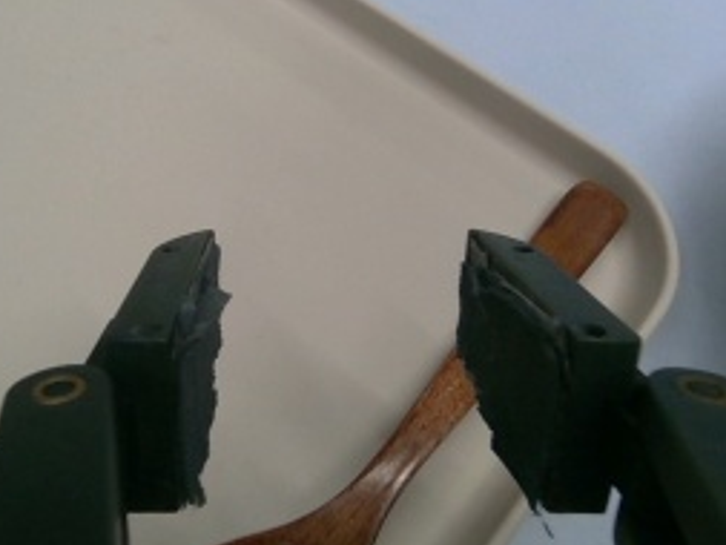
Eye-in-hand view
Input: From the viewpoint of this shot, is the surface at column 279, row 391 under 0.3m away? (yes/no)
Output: yes
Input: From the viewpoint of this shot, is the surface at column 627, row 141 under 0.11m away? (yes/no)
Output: no
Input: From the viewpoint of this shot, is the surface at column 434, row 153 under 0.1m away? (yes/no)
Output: no
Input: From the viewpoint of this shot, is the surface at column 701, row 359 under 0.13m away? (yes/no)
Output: no
